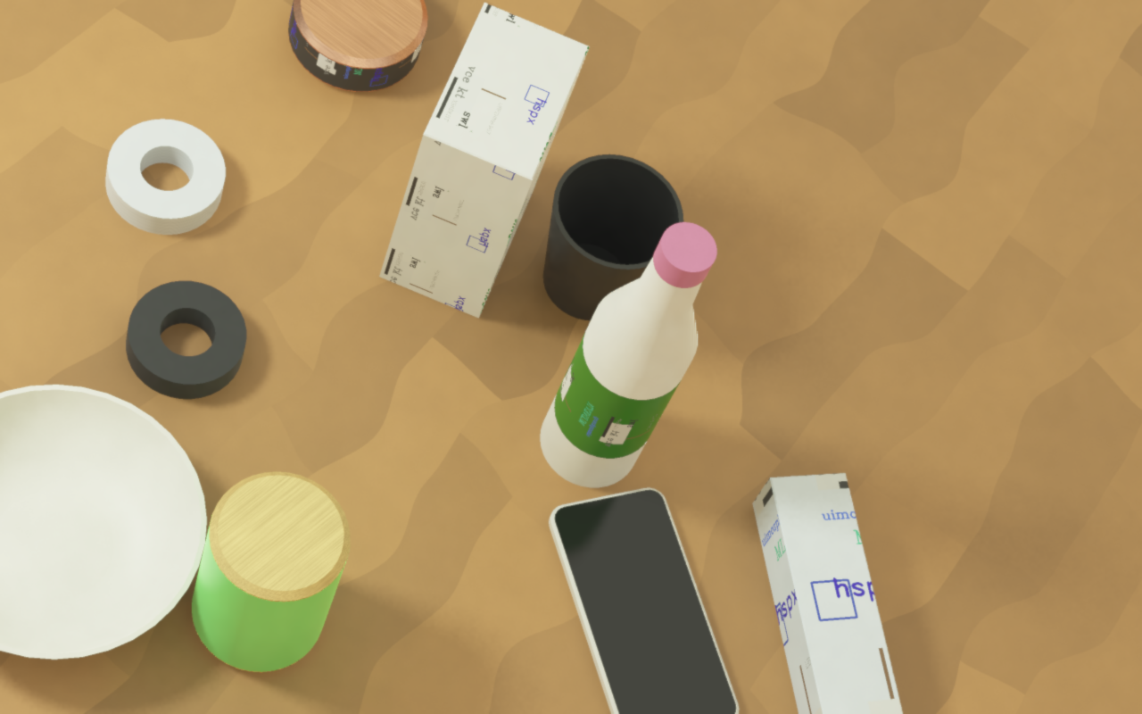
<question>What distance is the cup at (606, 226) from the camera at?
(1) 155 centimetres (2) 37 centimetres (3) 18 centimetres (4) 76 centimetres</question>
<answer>1</answer>
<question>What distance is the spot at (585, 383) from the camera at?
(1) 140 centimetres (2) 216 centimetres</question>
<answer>1</answer>
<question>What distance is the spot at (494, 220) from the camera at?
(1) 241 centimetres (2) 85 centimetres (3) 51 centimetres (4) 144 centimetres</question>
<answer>4</answer>
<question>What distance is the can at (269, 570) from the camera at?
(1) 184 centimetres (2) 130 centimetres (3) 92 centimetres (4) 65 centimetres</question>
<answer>2</answer>
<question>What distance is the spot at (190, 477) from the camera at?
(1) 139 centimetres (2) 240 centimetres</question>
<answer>1</answer>
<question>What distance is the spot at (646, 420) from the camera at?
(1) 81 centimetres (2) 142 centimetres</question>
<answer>2</answer>
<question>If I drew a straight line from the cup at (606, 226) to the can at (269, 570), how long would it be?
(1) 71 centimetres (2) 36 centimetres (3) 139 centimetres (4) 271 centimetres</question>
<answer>2</answer>
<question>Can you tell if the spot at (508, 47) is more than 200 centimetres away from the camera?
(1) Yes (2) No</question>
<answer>2</answer>
